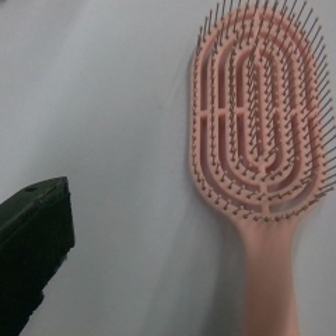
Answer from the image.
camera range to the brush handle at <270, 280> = 12.6 cm
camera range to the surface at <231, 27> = 17.0 cm
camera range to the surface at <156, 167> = 17.0 cm
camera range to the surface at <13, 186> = 17.7 cm
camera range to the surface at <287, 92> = 16.1 cm
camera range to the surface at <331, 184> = 14.7 cm
